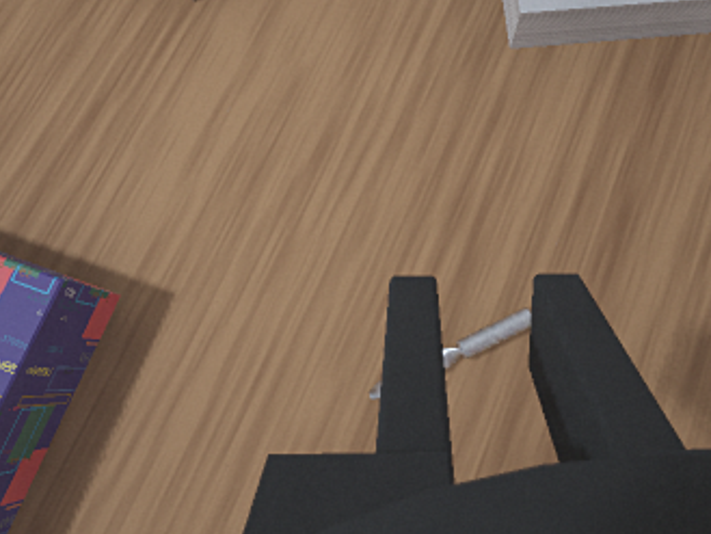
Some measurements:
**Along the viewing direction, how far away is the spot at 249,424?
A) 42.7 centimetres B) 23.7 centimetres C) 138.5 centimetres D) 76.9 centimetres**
B

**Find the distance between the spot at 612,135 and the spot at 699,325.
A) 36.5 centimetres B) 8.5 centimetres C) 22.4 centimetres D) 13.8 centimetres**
B

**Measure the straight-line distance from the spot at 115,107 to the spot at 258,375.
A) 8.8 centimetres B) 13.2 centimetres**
B

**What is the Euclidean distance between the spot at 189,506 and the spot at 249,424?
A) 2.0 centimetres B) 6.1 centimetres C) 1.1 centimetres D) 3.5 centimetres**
D

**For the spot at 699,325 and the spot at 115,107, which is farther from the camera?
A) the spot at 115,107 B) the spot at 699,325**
A

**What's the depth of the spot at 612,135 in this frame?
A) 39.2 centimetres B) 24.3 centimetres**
B

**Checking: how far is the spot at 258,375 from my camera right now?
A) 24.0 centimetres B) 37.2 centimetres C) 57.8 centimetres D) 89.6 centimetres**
A

